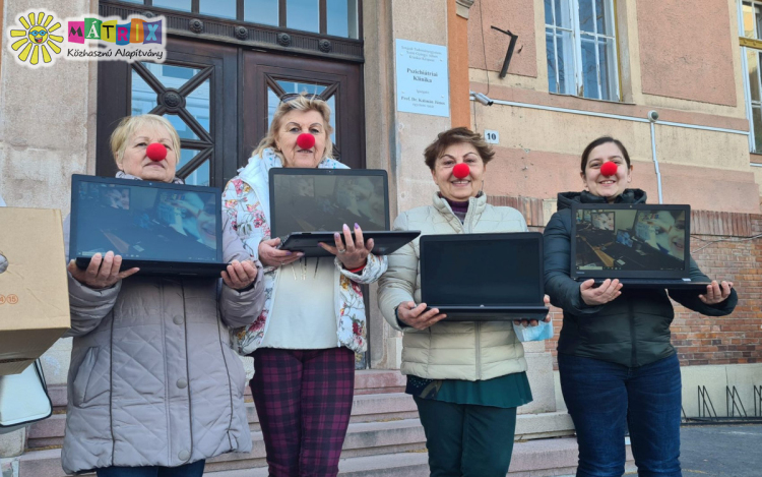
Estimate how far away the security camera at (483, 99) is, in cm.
711.3
